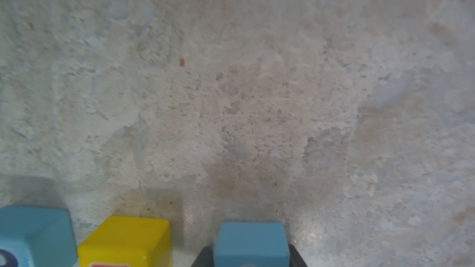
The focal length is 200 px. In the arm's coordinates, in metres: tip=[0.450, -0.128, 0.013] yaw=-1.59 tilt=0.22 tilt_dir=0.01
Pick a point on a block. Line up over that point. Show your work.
Block: pixel (250, 263)
Going straight down, the gripper lands at: (249, 252)
Offset right in the image ≈ 0.001 m
Offset up in the image ≈ 0.014 m, after correcting for the viewing angle (in raw pixels, the point is below the landing spot)
Image right, in the arm's axes = (cos(yaw), sin(yaw)) = (cos(-1.59), sin(-1.59)) = (-0.019, -1.000)
Image up, in the arm's axes = (-sin(yaw), cos(yaw)) = (1.000, -0.019)
Move = offset right * image right + offset up * image up = 0.001 * (-0.019, -1.000) + 0.014 * (1.000, -0.019) = (0.014, -0.001) m
Goal = tip + move = (0.450, -0.128) + (0.014, -0.001) = (0.464, -0.129) m
Length of the move = sqrt(0.014^2 + (-0.001)^2) = 0.014 m
Already lined up (within 0.02 m)? 0.014 < 0.02, so yes
